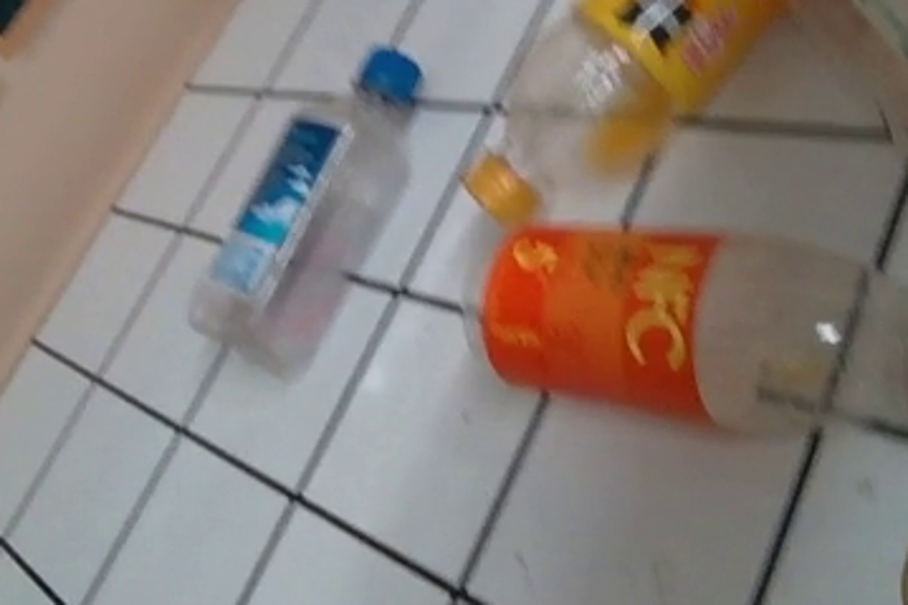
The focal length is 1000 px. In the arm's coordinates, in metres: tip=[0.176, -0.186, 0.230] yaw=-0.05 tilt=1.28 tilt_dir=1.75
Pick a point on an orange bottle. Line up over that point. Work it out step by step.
Orange bottle: pixel (661, 325)
Where the gripper would land: below the image
Error right in the image: about -0.034 m
Error up in the image: about 0.126 m
Image right, in the arm's axes = (cos(yaw), sin(yaw)) = (cos(-0.05), sin(-0.05)) = (0.999, -0.050)
Image up, in the arm's axes = (-sin(yaw), cos(yaw)) = (0.050, 0.999)
Move = error right * image right + error up * image up = -0.034 * (0.999, -0.050) + 0.126 * (0.050, 0.999) = (-0.028, 0.128) m
New position = tip + move = (0.176, -0.186) + (-0.028, 0.128) = (0.148, -0.058) m
Length of the move = sqrt((-0.028)^2 + 0.128^2) = 0.131 m
Lined up already (within 0.02 m)? 0.131 >= 0.02, so no
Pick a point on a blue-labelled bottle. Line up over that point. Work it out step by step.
Blue-labelled bottle: pixel (294, 211)
Where the gripper would land: below the image
Error right in the image: about -0.193 m
Error up in the image: about 0.253 m
Image right, in the arm's axes = (cos(yaw), sin(yaw)) = (cos(-0.05), sin(-0.05)) = (0.999, -0.050)
Image up, in the arm's axes = (-sin(yaw), cos(yaw)) = (0.050, 0.999)
Move = error right * image right + error up * image up = -0.193 * (0.999, -0.050) + 0.253 * (0.050, 0.999) = (-0.180, 0.262) m
New position = tip + move = (0.176, -0.186) + (-0.180, 0.262) = (-0.004, 0.076) m
Length of the move = sqrt((-0.180)^2 + 0.262^2) = 0.318 m
Lined up already (within 0.02 m)? 0.318 >= 0.02, so no
